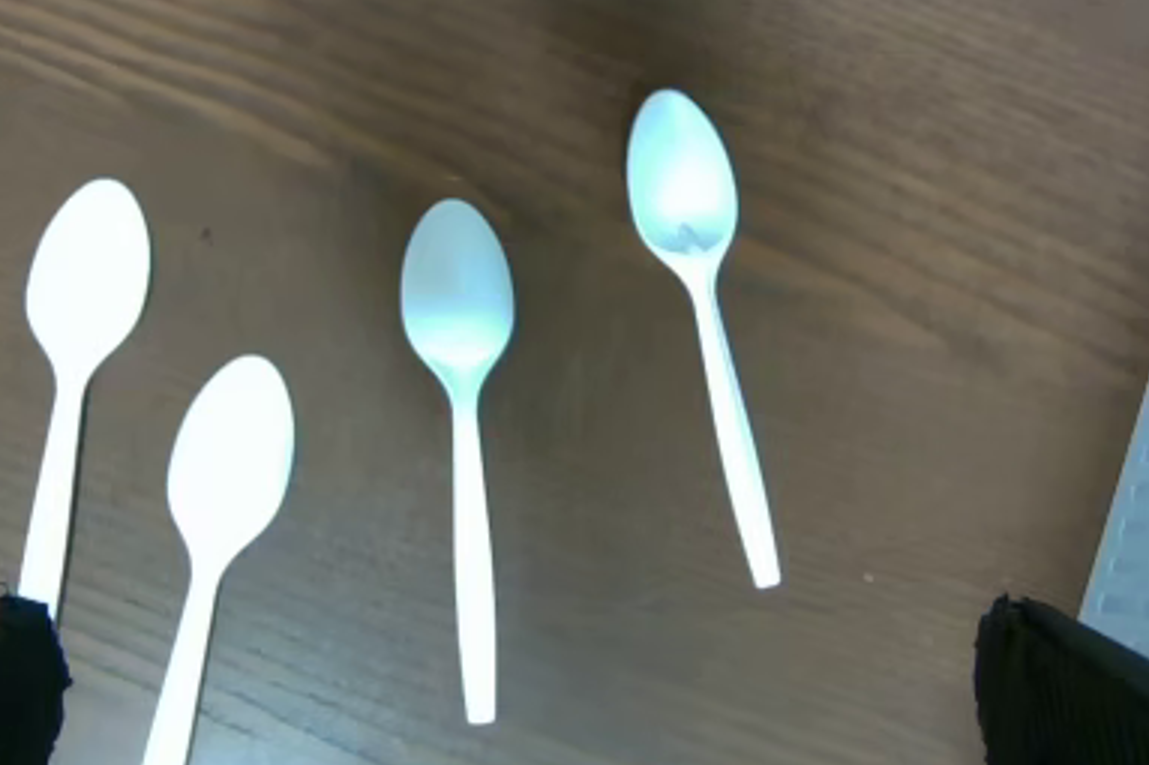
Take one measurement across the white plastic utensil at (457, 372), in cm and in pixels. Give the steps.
Physical span ≈ 14.0 cm
Edges: (457, 202), (457, 628)
Span in the image = 628 - 202 = 426 px
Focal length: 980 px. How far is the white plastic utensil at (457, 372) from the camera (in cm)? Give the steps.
Distance from the camera = focal length × physical span / span in the image = 980 × 14.0 / 426 = 32.2 cm
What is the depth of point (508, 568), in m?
0.31
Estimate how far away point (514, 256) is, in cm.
33.4
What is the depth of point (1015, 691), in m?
0.09
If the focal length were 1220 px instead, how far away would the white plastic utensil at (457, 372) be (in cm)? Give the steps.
Distance from the camera = focal length × physical span / span in the image = 1220 × 14.0 / 426 = 40.1 cm
